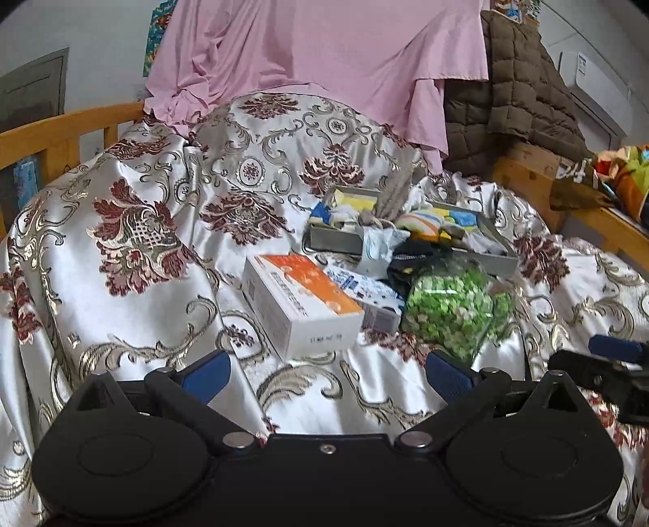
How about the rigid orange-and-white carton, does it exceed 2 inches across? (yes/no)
Yes

